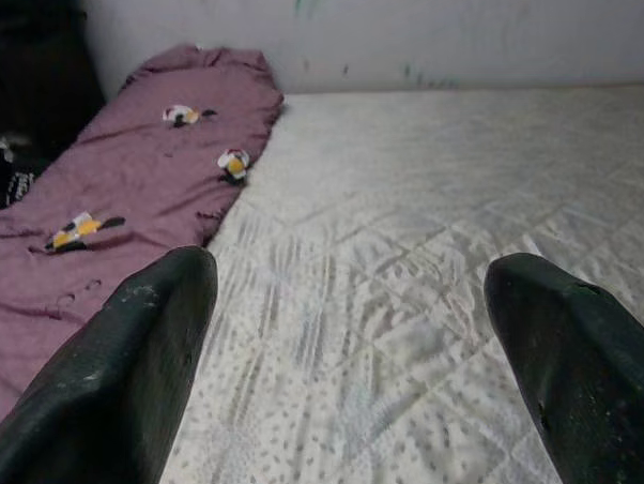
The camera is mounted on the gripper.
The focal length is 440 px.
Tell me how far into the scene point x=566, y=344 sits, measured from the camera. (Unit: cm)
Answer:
7.1 cm
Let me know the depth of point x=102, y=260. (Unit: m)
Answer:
0.682 m
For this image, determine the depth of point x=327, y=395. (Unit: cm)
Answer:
49.1 cm
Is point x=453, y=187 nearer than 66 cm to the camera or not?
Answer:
no
